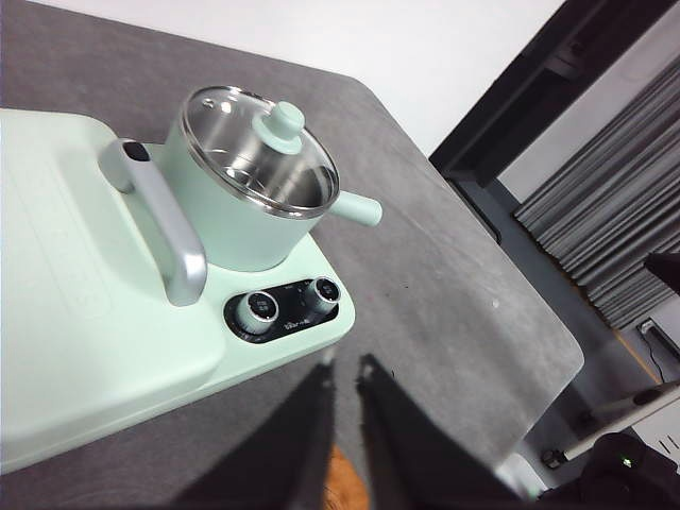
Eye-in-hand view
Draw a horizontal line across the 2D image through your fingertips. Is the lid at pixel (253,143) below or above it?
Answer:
In the 2D image, the lid at pixel (253,143) is above the fingertips.
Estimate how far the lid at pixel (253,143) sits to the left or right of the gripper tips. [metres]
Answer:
0.083 metres left.
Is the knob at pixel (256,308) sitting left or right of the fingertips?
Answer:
For the knob at pixel (256,308), it's left.
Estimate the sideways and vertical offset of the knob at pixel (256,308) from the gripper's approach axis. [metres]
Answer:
It's 0.078 metres left and 0.113 metres down.
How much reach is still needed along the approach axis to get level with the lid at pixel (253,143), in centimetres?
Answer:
Still 32.2 centimetres.
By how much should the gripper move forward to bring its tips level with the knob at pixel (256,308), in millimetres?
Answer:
Around 259 millimetres forward.
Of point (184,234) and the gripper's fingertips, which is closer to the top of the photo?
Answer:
Point (184,234) is nearer the top of the photo than the gripper's fingertips.
